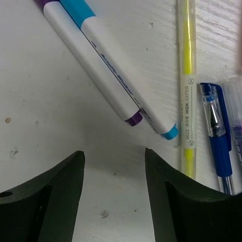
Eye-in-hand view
the blue pen at (217,142) distance from fingertips: 2.8 inches
the yellow highlighter at (186,79) observed depth: 5.2 inches
L/R of the yellow highlighter at (186,79) w.r.t. gripper: Right
